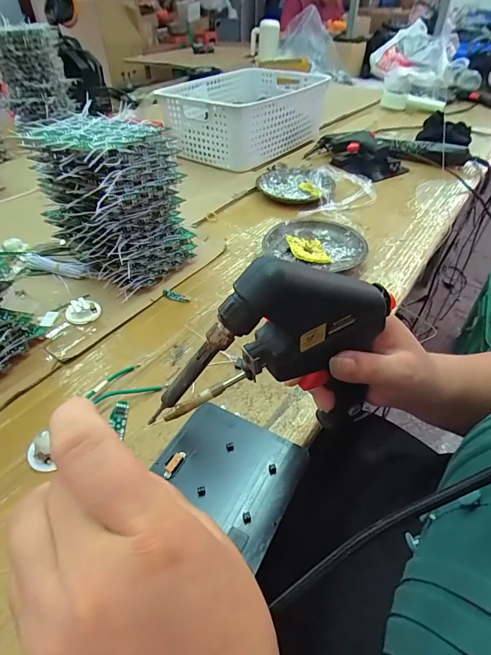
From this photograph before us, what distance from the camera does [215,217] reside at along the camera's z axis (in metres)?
0.653

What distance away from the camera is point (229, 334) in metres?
0.180

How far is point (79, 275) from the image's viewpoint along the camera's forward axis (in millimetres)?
499

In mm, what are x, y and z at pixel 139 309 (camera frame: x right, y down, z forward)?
(-132, -23, 463)

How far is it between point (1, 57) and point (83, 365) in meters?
0.810

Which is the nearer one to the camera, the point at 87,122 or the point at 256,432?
the point at 256,432

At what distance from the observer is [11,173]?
32.00 inches

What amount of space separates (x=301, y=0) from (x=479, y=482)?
8.316 feet

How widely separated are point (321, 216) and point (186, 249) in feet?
0.833

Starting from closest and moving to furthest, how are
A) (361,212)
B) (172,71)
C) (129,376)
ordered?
(129,376) → (361,212) → (172,71)

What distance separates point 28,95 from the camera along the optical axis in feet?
2.840

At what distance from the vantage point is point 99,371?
40.3 centimetres

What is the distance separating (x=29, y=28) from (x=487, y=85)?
1.262 metres

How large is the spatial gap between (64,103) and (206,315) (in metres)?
0.839

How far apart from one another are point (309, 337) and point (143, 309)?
30.9cm

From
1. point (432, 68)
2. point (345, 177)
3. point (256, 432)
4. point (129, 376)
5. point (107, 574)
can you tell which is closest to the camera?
point (107, 574)

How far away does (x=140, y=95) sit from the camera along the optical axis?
4.035 ft

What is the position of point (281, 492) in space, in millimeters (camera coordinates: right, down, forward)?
(29, 132, 296)

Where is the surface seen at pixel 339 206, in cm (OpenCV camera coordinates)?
(16.7, -21.6, 66.0)

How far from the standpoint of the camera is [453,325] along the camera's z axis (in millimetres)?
1518

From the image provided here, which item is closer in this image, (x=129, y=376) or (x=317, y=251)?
(x=129, y=376)

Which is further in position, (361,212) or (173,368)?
(361,212)

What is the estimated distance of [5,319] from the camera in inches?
14.99
